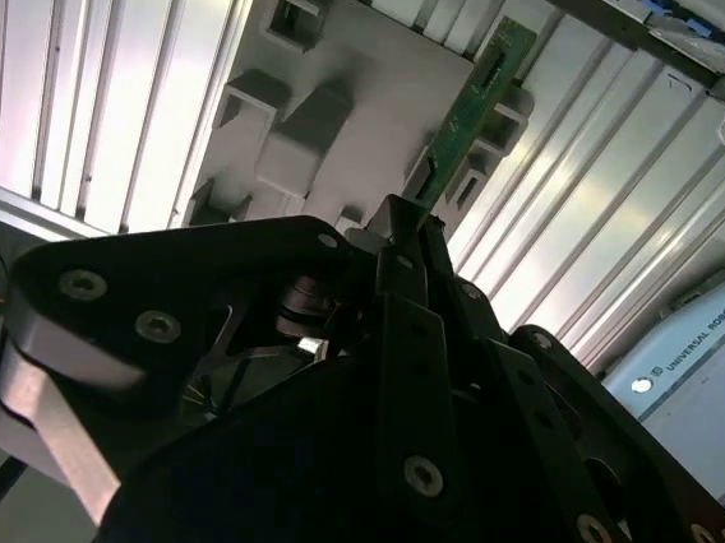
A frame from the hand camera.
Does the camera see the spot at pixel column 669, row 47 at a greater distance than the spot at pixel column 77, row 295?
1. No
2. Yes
2. Yes

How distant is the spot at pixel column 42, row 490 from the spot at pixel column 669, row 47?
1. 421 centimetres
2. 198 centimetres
2. 198 centimetres

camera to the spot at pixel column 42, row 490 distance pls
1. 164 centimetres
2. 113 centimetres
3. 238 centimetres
1. 164 centimetres

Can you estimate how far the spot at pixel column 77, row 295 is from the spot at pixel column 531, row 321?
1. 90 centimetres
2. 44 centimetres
2. 44 centimetres

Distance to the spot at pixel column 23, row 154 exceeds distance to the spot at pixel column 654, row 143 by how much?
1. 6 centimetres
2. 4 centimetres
1. 6 centimetres

